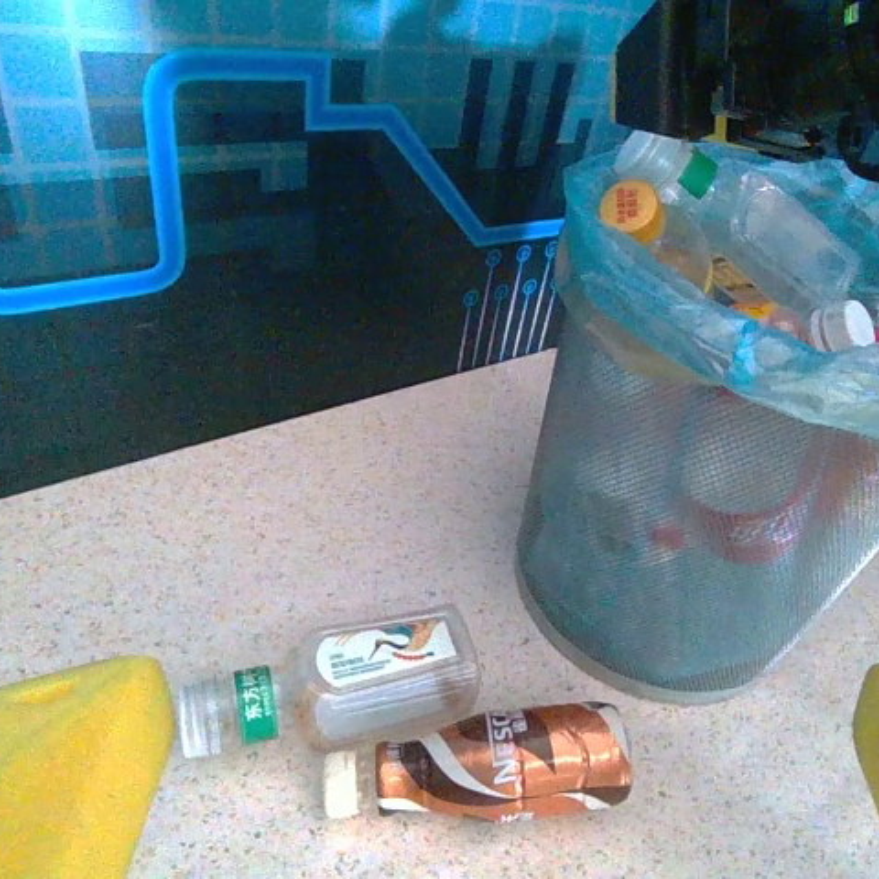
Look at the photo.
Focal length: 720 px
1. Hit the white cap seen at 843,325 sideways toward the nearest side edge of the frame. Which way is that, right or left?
right
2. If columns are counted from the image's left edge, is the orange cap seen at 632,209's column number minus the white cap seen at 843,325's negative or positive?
negative
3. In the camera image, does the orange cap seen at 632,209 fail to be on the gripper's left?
yes
